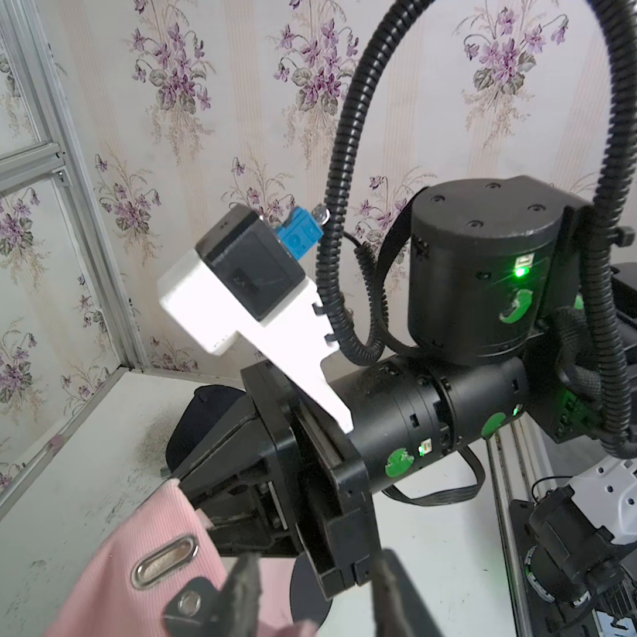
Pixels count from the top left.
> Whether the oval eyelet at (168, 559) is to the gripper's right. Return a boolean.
False
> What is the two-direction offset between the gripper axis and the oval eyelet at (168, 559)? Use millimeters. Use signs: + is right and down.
[-57, 47]
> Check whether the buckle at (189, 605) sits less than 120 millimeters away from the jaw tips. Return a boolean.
True
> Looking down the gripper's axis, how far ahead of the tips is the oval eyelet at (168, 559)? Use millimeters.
38
